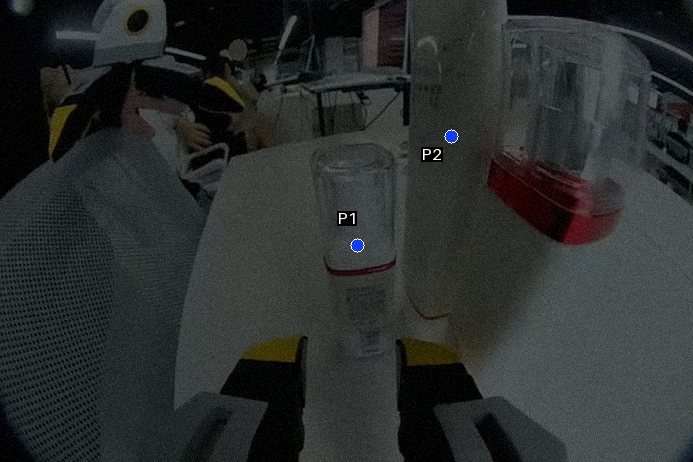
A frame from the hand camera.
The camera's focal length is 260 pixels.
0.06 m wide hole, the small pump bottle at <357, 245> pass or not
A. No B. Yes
B. Yes
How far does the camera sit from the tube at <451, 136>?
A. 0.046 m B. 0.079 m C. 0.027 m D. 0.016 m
B. 0.079 m
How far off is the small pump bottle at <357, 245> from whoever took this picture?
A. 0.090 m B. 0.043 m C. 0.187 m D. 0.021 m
A. 0.090 m
